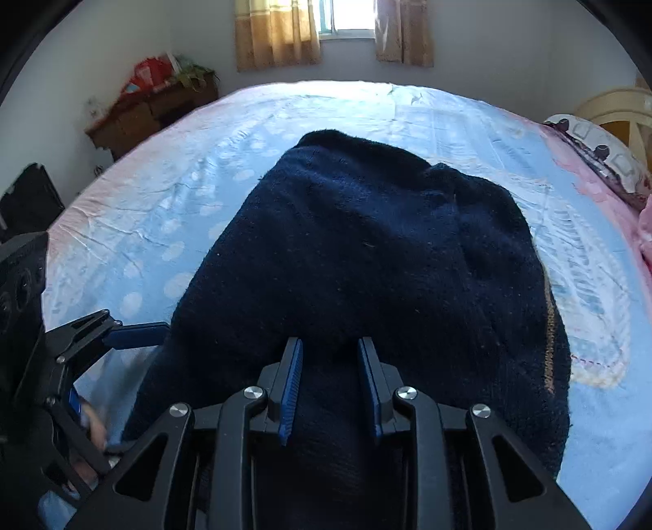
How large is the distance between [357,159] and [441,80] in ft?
6.215

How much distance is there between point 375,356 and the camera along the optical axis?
9.5cm

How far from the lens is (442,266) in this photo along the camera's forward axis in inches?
4.74

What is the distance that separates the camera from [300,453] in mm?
83

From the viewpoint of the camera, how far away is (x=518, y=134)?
426 mm

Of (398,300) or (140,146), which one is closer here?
(398,300)

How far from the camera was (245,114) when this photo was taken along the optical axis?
543mm

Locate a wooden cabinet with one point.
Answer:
[150,106]

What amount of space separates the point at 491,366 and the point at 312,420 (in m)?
0.087

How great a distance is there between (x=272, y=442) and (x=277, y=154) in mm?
365

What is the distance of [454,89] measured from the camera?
124.2cm

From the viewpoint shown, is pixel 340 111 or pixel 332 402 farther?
pixel 340 111

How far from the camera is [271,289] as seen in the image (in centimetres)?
12.1

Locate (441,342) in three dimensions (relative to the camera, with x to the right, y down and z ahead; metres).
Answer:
(0.053, 0.028, 0.105)

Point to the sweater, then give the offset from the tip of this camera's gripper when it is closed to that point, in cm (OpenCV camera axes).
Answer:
[366, 244], offset (2.0, -5.6, 0.1)

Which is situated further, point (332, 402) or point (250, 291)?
point (250, 291)

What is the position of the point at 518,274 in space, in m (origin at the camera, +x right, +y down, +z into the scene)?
(0.115, -0.004, 0.119)

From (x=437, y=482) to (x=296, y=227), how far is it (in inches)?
5.19

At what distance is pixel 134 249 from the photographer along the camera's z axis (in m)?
0.236
